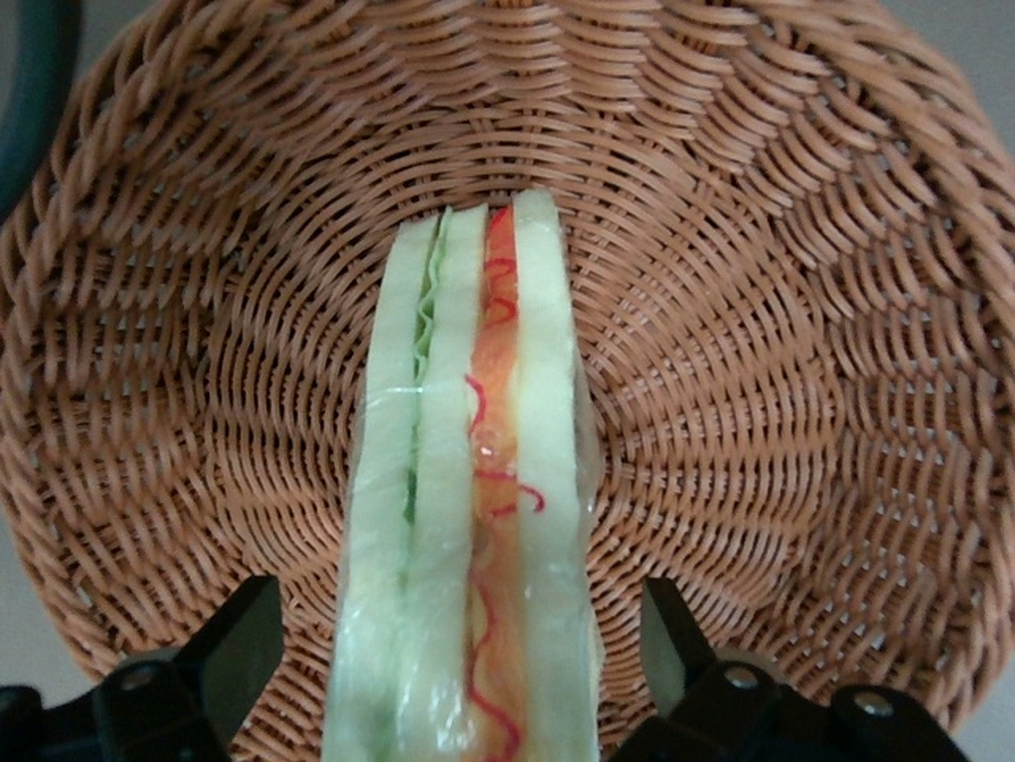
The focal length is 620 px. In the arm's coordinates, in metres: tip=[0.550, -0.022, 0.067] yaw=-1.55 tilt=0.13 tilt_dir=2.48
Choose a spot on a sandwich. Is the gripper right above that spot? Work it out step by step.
Sandwich: pixel (468, 540)
Where the gripper would land: (487, 502)
Offset right in the image ≈ 0.007 m (measured in the arm's xy plane; from this camera angle, the point appears left of the landing spot)
Offset up in the image ≈ 0.033 m (measured in the arm's xy plane; from this camera angle, the point appears below the landing spot)
Image right, in the arm's axes = (cos(yaw), sin(yaw)) = (cos(-1.55), sin(-1.55)) = (0.021, -1.000)
Image up, in the arm's axes = (-sin(yaw), cos(yaw)) = (1.000, 0.021)
Move = offset right × image right + offset up × image up = 0.007 × (0.021, -1.000) + 0.033 × (1.000, 0.021) = (0.033, -0.006) m
New position = tip + move = (0.550, -0.022) + (0.033, -0.006) = (0.583, -0.028) m
Distance to move = √(0.033² + (-0.006)²) = 0.034 m
Lined up (within 0.02 m)? 0.034 ≥ 0.02, so no
